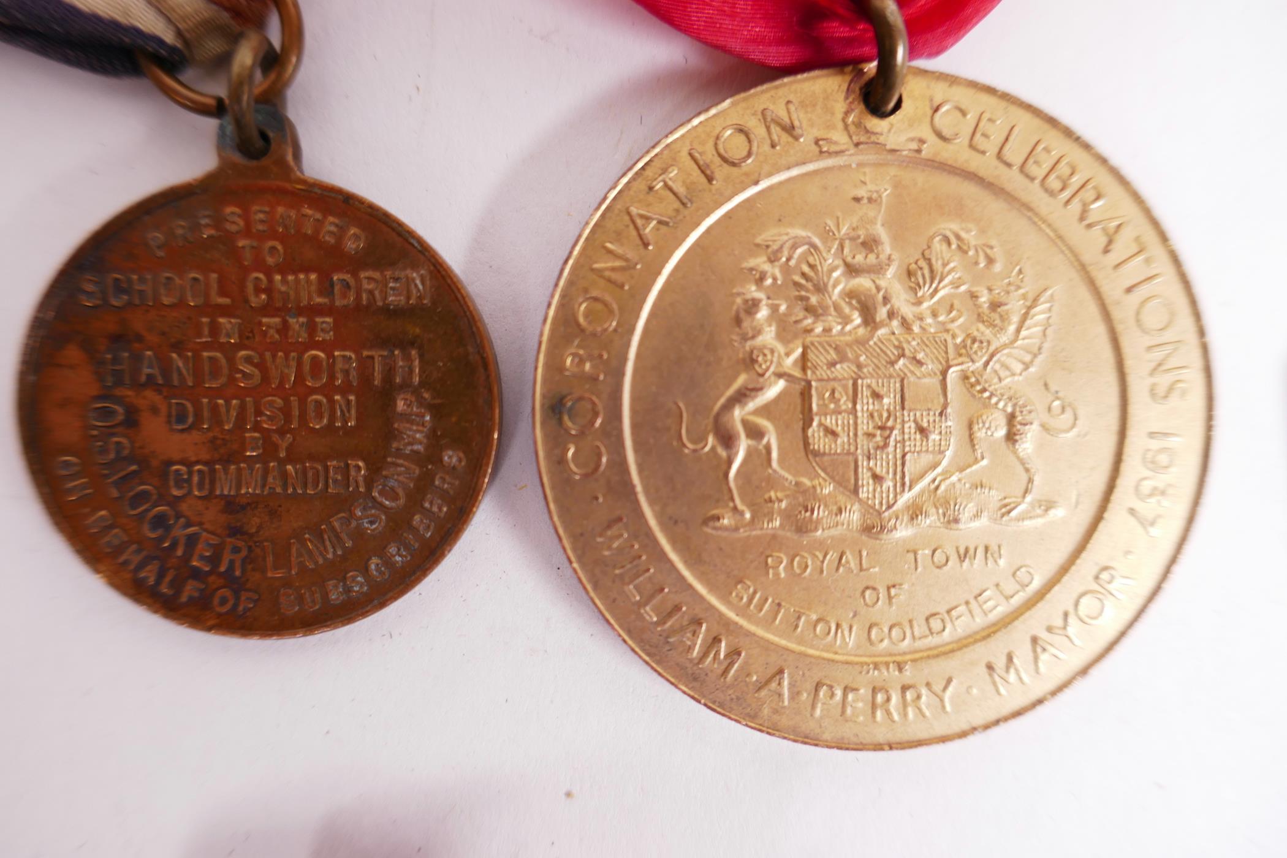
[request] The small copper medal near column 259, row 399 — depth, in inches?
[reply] About 2 in.
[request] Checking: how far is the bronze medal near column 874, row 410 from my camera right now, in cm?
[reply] Maybe 4 cm.
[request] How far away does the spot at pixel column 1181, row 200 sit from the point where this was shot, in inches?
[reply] Approximately 2 in.
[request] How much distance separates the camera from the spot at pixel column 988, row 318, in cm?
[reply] Looks like 4 cm.
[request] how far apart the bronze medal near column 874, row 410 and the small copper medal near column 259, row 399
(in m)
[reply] Somewhere around 0.03 m.
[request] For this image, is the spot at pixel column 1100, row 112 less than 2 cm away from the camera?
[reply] Nope.
